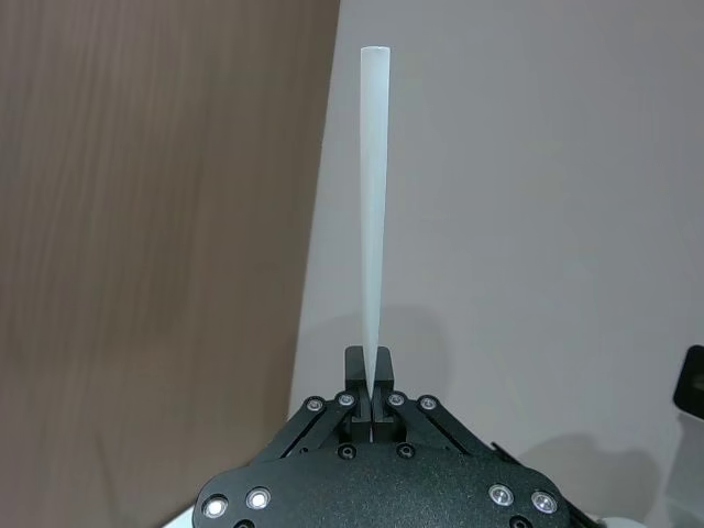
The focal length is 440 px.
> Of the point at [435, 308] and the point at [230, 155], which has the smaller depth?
point at [230, 155]
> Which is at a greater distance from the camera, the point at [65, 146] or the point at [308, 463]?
point at [65, 146]
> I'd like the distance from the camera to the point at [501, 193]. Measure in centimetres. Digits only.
64.8
